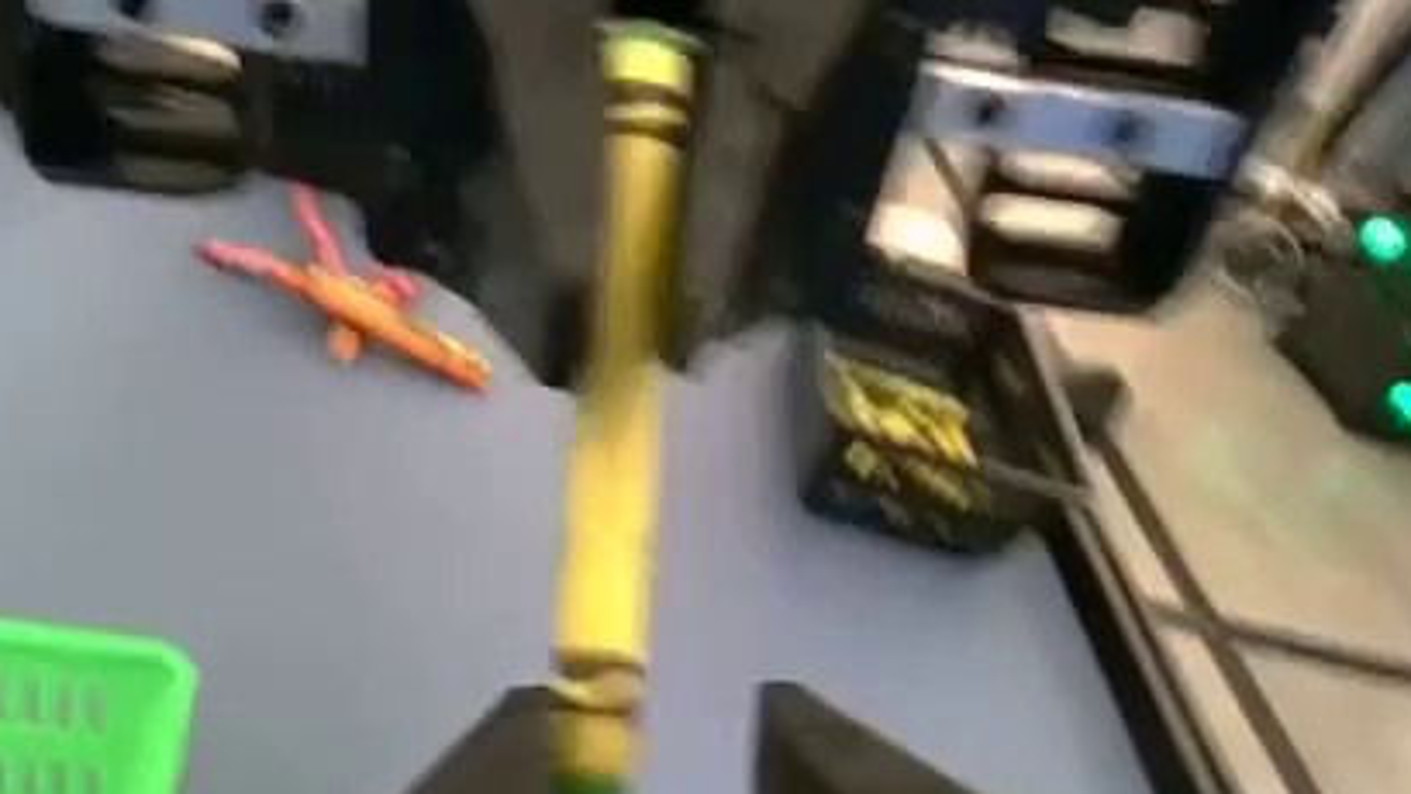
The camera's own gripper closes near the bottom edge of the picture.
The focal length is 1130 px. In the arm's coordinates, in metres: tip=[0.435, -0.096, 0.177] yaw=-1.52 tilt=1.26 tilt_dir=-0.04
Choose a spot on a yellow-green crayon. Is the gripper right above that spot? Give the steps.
Yellow-green crayon: pixel (612, 478)
Going straight down, the gripper lands at: (645, 762)
Gap right in the image: about -0.009 m
Gap up in the image: about 0.021 m
Image right, in the arm's axes = (cos(yaw), sin(yaw)) = (cos(-1.52), sin(-1.52)) = (0.051, -0.999)
Image up, in the arm's axes = (-sin(yaw), cos(yaw)) = (0.999, 0.051)
Move = gap right * image right + gap up * image up = -0.009 * (0.051, -0.999) + 0.021 * (0.999, 0.051) = (0.021, 0.010) m
Goal = tip + move = (0.435, -0.096) + (0.021, 0.010) = (0.456, -0.086) m
Distance to move = sqrt(0.021^2 + 0.010^2) = 0.023 m
Lined up (within 0.02 m)? 0.023 >= 0.02, so no
